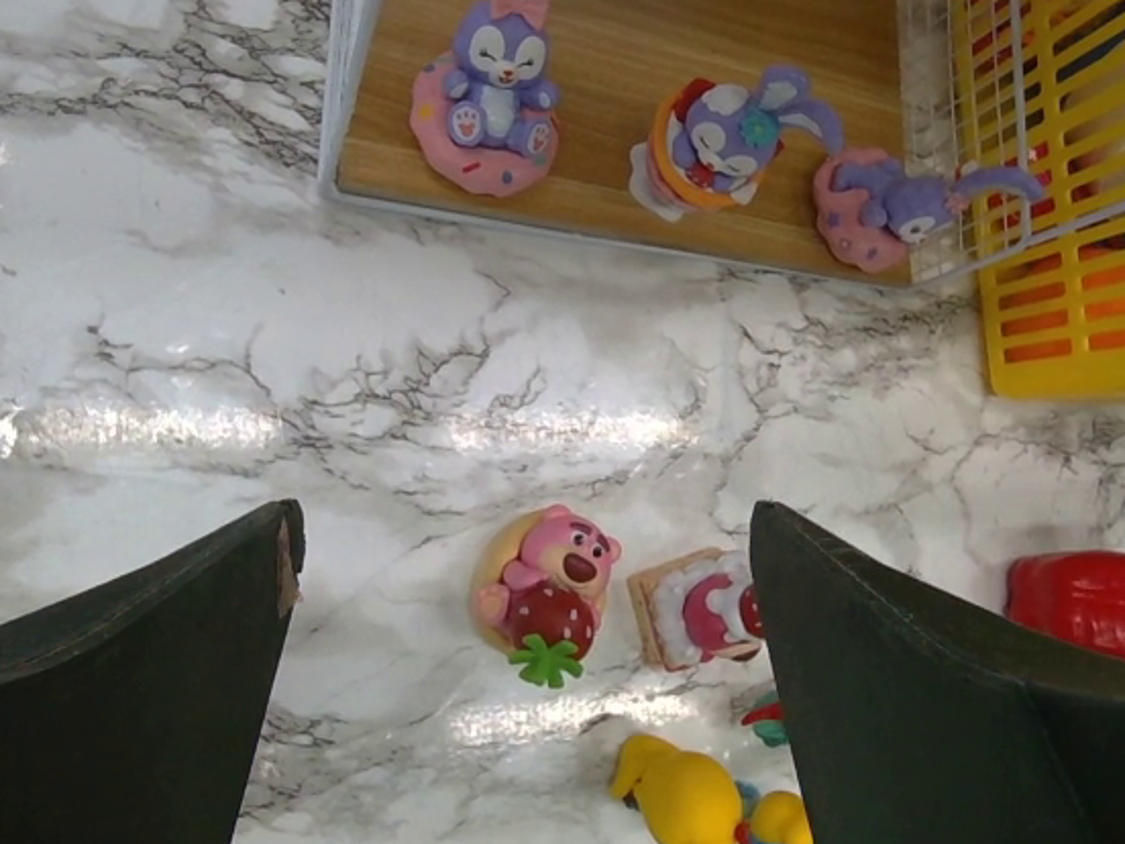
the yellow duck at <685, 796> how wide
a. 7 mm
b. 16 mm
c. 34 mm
c
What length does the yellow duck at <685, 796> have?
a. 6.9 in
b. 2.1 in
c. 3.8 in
b
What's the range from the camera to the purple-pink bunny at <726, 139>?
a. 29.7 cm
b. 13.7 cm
a
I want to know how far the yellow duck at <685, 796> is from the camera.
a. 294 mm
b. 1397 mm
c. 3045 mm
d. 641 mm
a
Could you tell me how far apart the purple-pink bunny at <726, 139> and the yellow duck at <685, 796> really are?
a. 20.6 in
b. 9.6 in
b
